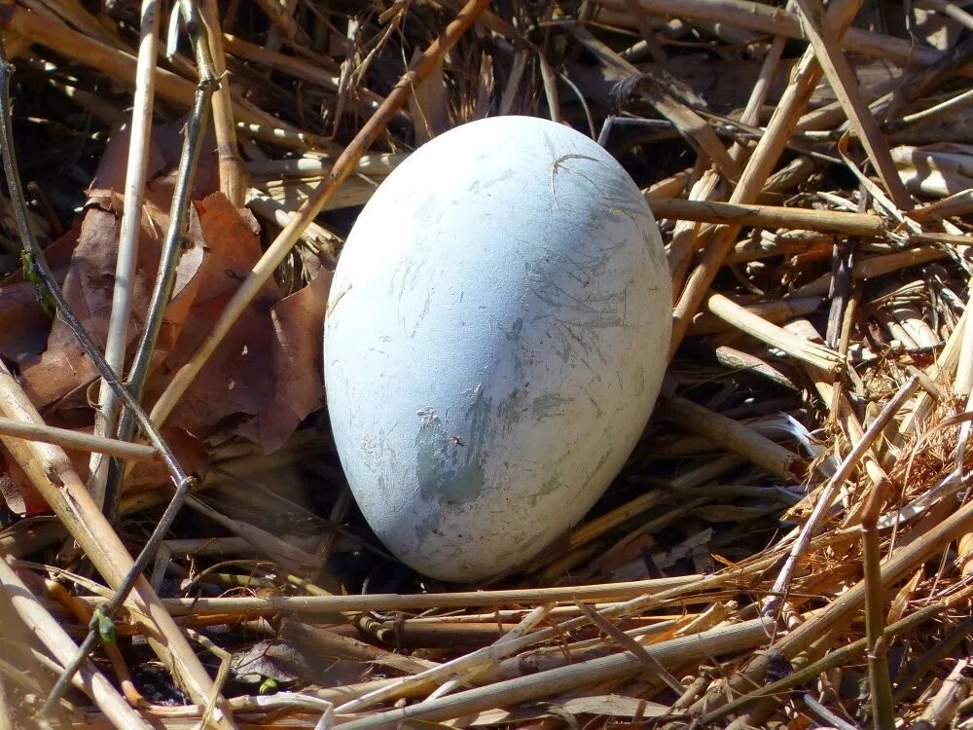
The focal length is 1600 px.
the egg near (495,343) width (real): 7.7 cm
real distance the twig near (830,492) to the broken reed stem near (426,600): 9.3 cm
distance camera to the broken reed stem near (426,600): 35.0 cm
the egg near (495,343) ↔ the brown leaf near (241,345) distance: 8.7 cm
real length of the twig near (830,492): 6.1 cm
